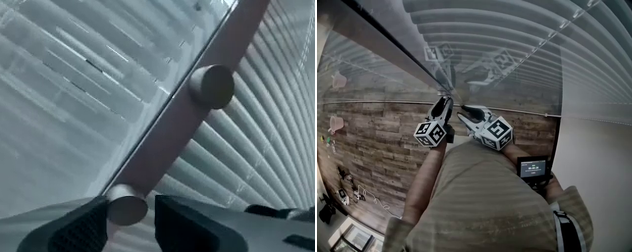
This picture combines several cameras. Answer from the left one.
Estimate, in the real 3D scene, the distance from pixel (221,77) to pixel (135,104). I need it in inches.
3 inches.
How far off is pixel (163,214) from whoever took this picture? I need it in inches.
3 inches.
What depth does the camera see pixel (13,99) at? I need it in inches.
4 inches.
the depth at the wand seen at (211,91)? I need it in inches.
4 inches.
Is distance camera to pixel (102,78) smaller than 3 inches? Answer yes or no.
No.
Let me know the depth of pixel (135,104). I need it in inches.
5 inches.
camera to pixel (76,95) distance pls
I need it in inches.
4 inches.
